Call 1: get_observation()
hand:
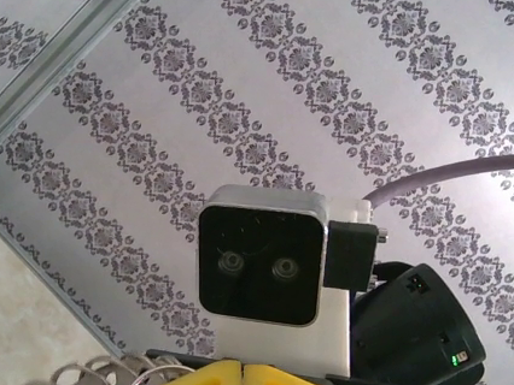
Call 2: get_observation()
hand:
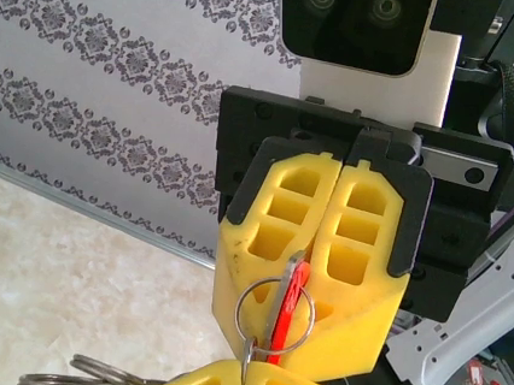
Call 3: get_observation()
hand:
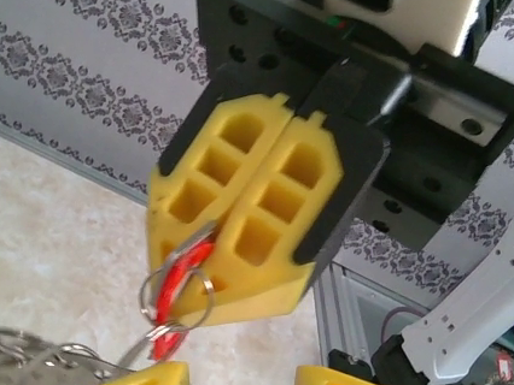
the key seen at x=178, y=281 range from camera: 0.11 m
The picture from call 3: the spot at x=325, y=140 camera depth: 0.13 m
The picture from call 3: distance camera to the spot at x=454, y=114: 0.14 m
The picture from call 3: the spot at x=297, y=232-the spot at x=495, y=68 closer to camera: the spot at x=297, y=232
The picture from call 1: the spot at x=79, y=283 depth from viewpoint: 0.75 m
